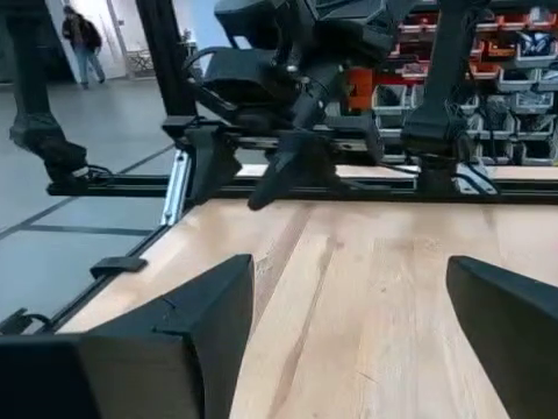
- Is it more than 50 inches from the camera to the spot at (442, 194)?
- no
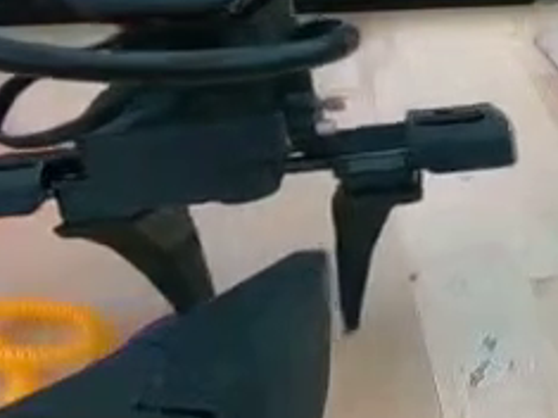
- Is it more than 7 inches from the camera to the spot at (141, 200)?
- yes
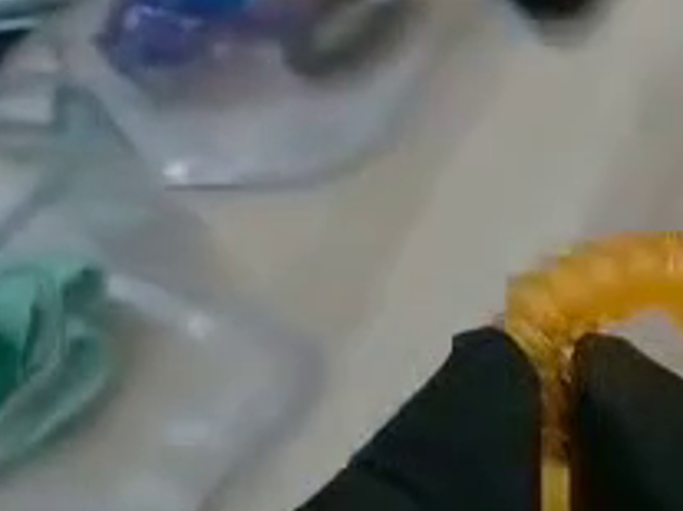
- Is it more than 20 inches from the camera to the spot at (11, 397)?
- no
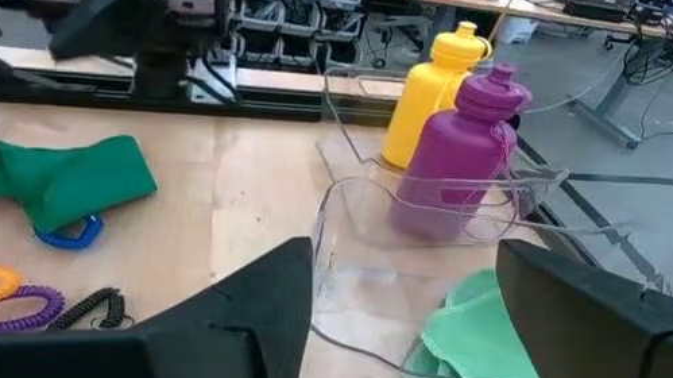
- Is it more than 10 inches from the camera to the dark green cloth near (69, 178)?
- yes
